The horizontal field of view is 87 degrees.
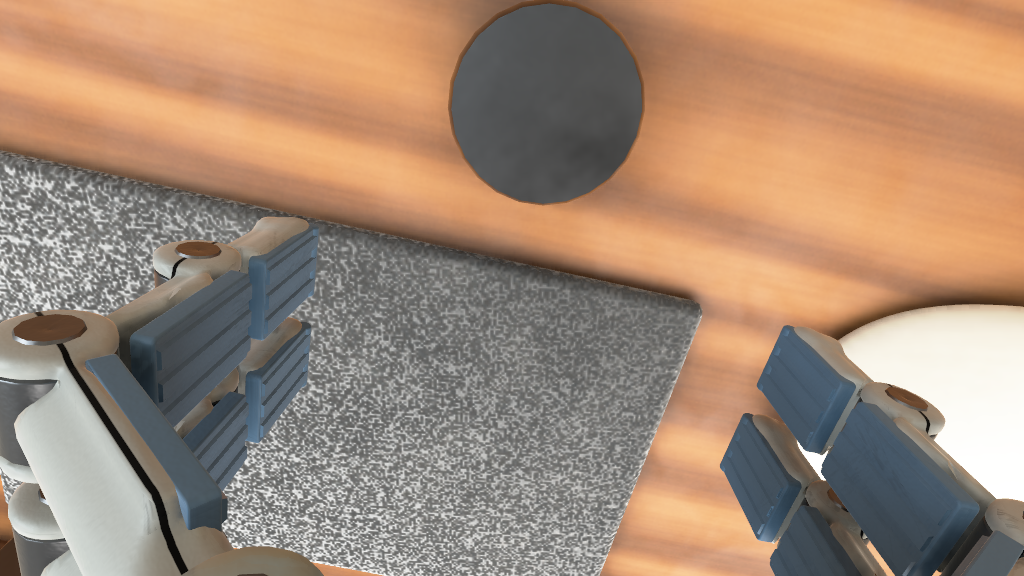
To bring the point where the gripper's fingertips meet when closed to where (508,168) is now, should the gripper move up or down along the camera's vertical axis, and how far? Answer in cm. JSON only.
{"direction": "up", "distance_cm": 6.1}

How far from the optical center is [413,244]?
0.833 feet

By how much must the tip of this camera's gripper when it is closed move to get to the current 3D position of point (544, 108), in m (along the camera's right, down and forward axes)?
(0.005, -0.080, 0.041)

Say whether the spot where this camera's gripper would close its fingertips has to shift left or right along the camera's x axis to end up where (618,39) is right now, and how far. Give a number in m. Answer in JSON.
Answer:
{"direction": "right", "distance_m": 0.029}

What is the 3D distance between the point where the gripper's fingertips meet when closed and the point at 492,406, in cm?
14.4

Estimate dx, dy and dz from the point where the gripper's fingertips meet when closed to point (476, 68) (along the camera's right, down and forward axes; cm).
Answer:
(-1.8, -9.2, 3.7)

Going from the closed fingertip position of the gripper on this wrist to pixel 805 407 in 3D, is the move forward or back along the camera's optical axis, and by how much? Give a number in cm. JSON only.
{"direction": "back", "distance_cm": 2.3}

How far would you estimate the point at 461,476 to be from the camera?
0.994 feet

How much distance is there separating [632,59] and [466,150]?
6.4cm

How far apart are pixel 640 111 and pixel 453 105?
0.213 ft

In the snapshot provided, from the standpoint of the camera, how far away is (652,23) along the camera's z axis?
222 millimetres

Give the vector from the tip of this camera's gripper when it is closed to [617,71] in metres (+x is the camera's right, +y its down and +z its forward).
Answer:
(0.029, -0.091, 0.036)

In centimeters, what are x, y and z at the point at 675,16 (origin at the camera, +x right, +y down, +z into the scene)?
(6.6, -11.0, 22.1)

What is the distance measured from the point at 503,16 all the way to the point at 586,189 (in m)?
0.064

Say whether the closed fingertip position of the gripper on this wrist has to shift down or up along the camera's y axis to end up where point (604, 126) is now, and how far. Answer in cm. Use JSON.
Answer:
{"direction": "up", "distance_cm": 7.4}

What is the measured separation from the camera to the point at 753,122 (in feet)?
0.774

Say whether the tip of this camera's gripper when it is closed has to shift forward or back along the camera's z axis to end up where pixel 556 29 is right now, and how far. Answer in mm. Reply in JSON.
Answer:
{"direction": "forward", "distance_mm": 32}

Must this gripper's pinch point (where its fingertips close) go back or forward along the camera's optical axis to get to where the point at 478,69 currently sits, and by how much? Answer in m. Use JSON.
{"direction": "forward", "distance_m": 0.037}

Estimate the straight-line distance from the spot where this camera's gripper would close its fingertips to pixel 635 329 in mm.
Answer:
128

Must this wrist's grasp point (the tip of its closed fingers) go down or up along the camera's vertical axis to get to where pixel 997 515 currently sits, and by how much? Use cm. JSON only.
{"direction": "down", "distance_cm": 1.7}
